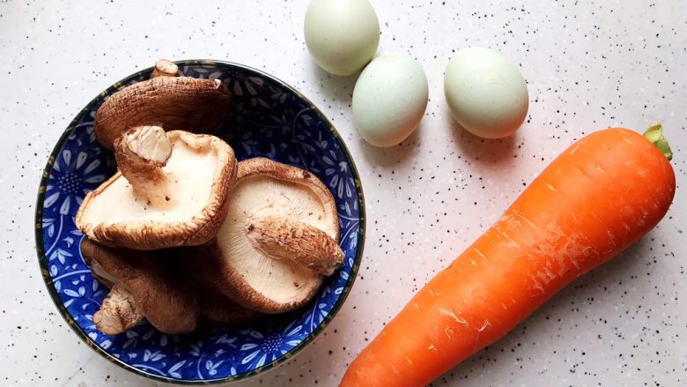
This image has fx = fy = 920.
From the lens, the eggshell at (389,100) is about 50.2 cm away.
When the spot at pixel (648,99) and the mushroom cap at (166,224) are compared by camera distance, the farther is the spot at pixel (648,99).
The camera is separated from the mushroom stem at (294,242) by 47.4 cm.
